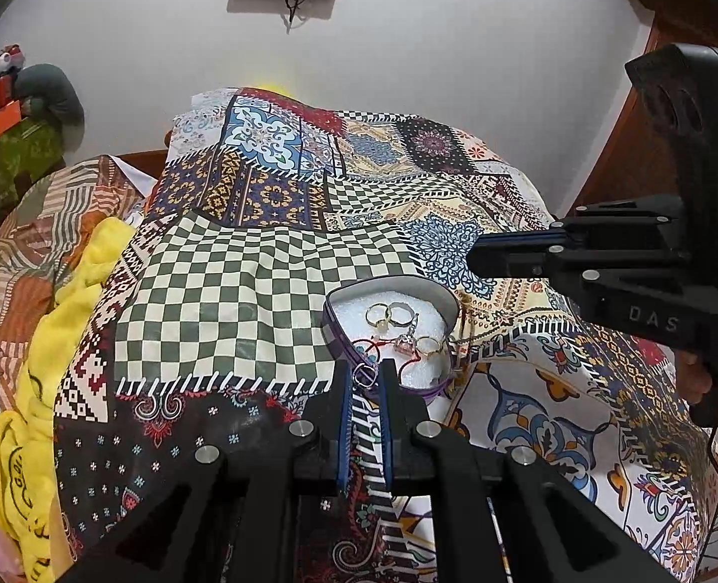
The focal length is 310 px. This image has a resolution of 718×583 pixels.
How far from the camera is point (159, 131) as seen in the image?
100.8 centimetres

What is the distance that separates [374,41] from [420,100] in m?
0.37

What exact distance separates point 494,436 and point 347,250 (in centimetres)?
21.1

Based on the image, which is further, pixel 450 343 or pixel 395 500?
pixel 450 343

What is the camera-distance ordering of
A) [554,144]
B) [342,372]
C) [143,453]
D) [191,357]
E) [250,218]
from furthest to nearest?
[554,144]
[250,218]
[191,357]
[143,453]
[342,372]

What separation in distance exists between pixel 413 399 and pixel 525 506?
2.18 inches

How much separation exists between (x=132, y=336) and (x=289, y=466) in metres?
0.19

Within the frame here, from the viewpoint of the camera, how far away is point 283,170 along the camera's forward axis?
40.9cm

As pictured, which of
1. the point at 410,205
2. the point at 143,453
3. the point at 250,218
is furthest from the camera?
the point at 410,205

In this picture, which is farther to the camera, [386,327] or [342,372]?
[386,327]

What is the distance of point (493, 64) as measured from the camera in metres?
1.08

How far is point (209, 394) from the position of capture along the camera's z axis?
6.86 inches

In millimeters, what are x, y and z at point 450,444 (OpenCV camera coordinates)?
(24, 41, 72)

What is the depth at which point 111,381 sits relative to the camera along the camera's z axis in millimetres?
164

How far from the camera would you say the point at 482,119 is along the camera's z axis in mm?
1324

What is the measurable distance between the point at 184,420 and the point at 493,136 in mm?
1772

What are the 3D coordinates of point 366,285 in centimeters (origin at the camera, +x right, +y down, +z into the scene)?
(0.5, -0.5, 23.5)

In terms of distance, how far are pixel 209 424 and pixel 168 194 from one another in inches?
12.73

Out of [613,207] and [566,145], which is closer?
[613,207]

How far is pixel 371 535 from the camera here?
129 mm

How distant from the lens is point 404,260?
0.960ft

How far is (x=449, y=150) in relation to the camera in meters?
0.65

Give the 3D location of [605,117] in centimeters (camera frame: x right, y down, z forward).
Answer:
(167.0, -119.7, 133.0)
